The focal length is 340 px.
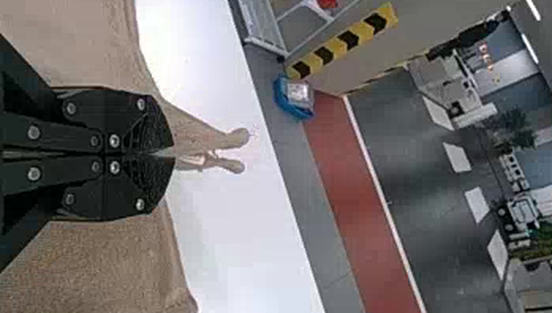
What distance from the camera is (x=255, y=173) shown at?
450 mm

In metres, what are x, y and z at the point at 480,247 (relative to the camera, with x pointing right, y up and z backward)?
(3.089, -1.378, -5.063)

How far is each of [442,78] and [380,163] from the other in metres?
3.970

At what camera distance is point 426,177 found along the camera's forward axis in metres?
4.264

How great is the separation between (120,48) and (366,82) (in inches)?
104.50

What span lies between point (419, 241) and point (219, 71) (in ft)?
10.816

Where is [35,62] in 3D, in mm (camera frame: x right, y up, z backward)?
(-196, 77, -285)

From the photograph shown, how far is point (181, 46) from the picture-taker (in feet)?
1.420

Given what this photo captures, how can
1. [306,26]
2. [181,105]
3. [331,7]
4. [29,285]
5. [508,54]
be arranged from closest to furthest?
1. [29,285]
2. [181,105]
3. [331,7]
4. [306,26]
5. [508,54]

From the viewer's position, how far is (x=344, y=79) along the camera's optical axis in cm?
259.5

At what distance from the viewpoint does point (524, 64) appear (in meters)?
10.312

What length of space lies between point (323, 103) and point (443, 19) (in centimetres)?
102.7

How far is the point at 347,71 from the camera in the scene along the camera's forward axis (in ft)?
8.139

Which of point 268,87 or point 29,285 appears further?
point 268,87

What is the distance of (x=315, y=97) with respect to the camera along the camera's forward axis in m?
2.678

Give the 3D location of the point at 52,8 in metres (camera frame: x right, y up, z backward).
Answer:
(-0.197, 0.131, -0.308)

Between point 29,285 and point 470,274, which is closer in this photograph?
point 29,285

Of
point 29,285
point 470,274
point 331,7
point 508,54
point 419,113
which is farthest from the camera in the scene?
point 508,54

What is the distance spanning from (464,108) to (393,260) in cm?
664.8

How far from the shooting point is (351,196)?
2.520 meters

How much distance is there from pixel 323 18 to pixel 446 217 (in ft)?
10.954

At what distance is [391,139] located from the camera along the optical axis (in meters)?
3.799
